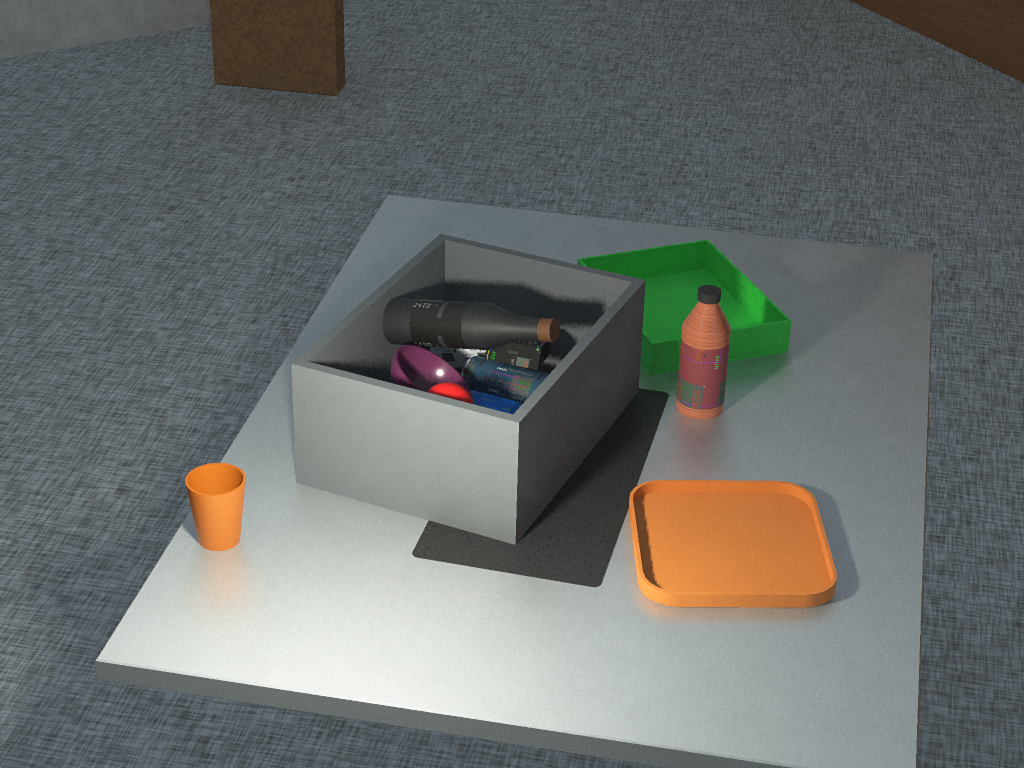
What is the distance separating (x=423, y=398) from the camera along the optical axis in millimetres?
2230

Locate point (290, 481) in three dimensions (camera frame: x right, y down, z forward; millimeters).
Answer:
(-276, 121, 2380)

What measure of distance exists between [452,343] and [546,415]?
0.697ft

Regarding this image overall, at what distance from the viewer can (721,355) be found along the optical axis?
8.167ft

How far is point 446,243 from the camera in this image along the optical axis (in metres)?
2.593

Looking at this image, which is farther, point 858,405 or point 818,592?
point 858,405

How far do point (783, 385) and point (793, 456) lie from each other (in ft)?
0.593

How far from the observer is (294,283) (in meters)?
4.288

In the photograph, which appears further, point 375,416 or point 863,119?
point 863,119

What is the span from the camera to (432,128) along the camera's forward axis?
5071mm

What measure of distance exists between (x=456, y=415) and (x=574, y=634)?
0.957 ft

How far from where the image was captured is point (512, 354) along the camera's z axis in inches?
96.36

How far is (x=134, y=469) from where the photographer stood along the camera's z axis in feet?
11.869

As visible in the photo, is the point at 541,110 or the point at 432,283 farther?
the point at 541,110

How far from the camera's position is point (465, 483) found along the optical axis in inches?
89.04

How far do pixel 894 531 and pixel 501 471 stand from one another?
1.605 feet

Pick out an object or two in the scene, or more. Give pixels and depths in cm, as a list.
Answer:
- cup (217, 504): 220.5 cm
- bottle (704, 357): 248.3 cm

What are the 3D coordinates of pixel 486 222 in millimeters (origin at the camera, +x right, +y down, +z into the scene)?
(-40, -256, 3035)
